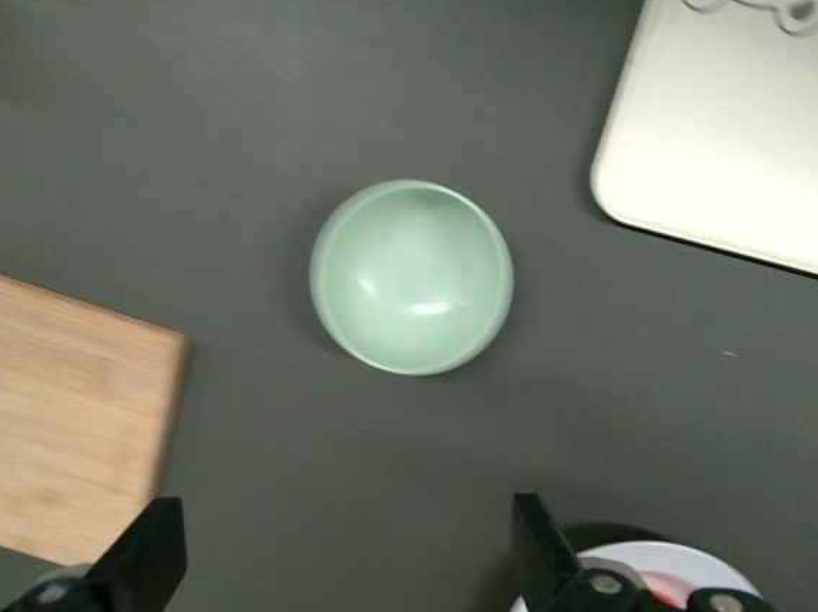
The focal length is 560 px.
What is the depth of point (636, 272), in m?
0.435
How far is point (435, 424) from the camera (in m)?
0.469
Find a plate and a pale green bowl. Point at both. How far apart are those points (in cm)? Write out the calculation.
Plate: pixel (629, 560), depth ≈ 45.0 cm
Pale green bowl: pixel (411, 275), depth ≈ 43.8 cm
Gap in the image plane ≈ 28.9 cm
Depth gap = 45.0 - 43.8 = 1.2 cm
Distance = sqrt(gap in the image plane^2 + depth gap^2) = sqrt(28.9^2 + 1.2^2) = 28.9 cm
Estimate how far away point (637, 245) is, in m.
0.431
